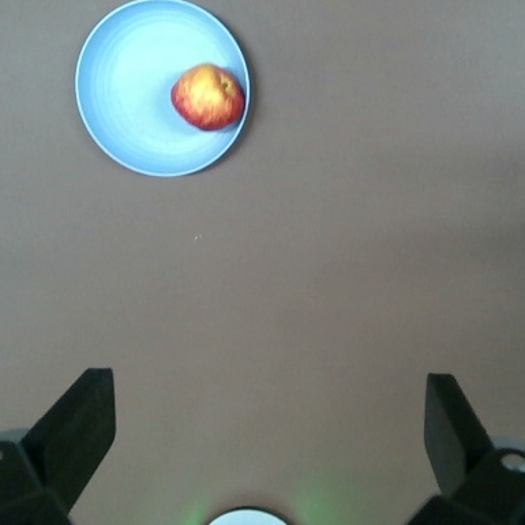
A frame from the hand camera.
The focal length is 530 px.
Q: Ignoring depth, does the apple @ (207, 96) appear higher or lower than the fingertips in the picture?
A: Higher
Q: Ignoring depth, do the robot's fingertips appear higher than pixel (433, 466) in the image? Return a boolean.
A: True
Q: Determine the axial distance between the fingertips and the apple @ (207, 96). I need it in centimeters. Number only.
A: 39.7
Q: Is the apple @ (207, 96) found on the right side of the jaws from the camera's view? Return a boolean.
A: False
